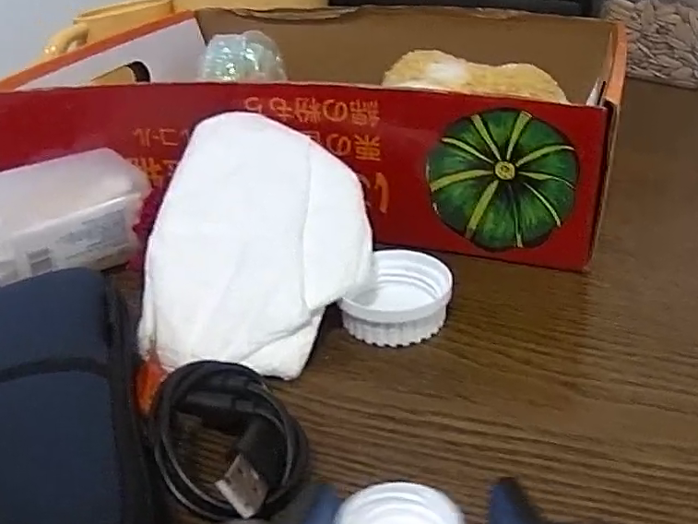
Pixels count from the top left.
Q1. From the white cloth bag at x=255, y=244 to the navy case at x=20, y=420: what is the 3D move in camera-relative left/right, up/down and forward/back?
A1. 49 mm to the left, 54 mm down, 72 mm back.

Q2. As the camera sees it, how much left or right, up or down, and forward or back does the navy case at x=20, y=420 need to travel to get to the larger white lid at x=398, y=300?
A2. 99 mm to the right, 34 mm up, 70 mm forward.

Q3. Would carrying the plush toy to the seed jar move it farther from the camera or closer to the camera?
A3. Farther.

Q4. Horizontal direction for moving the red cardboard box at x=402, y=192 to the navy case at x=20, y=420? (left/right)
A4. Left.

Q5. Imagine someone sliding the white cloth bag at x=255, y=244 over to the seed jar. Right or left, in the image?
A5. Right.

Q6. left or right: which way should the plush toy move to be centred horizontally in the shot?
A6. Left.

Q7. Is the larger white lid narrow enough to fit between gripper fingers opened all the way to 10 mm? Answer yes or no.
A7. No.

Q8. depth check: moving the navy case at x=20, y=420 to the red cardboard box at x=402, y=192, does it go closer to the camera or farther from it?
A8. Farther.

